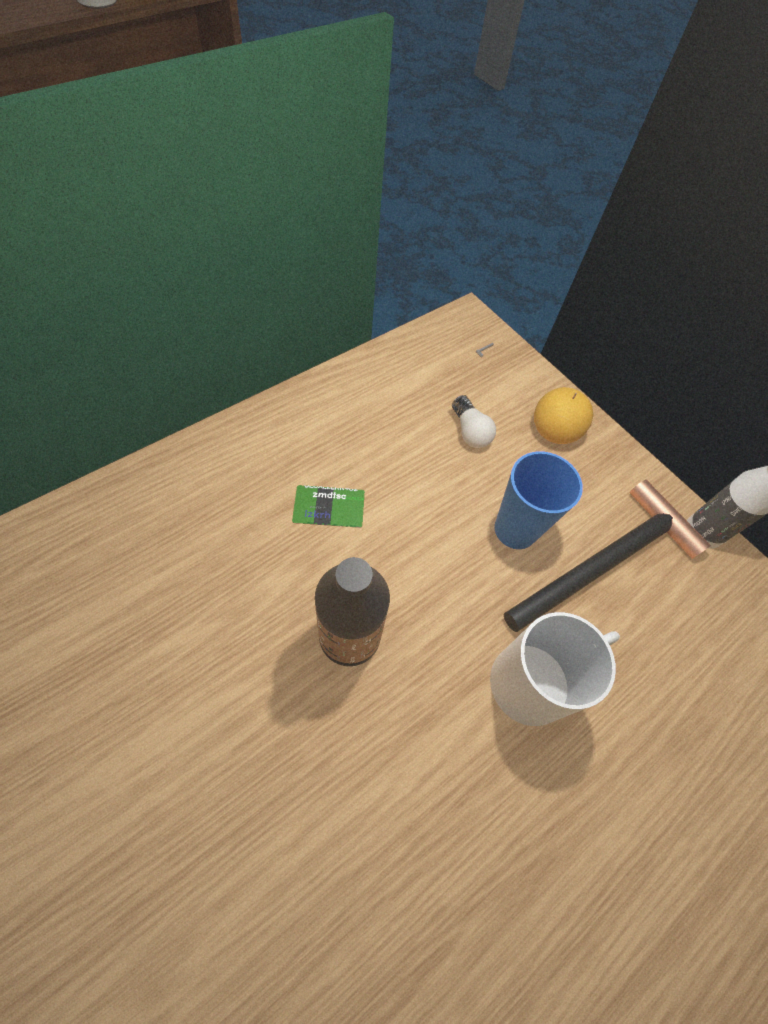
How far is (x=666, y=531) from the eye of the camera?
2.193 feet

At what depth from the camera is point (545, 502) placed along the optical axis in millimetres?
641

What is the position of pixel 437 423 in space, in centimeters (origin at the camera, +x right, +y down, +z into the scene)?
(7.4, -12.3, 74.4)

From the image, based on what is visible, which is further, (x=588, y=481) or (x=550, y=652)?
(x=588, y=481)

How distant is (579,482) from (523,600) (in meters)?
0.15

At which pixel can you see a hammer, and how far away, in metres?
(612,556), 0.635 metres

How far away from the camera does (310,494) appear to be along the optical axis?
0.67m

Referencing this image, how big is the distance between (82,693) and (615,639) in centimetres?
53.1

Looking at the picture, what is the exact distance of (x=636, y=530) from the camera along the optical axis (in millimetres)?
658

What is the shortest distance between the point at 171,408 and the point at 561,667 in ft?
2.76

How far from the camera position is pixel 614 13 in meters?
3.01

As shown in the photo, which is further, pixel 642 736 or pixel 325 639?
pixel 642 736

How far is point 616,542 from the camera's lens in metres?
0.65

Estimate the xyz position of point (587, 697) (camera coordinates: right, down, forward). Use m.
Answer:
(0.193, 0.176, 0.509)

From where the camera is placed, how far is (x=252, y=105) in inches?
28.33

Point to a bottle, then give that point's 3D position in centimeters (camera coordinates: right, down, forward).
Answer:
(351, 611), at (-2.8, 8.4, 45.5)

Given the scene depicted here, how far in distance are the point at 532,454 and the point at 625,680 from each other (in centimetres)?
26.9

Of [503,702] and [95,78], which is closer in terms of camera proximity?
[503,702]

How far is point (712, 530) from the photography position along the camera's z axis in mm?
652
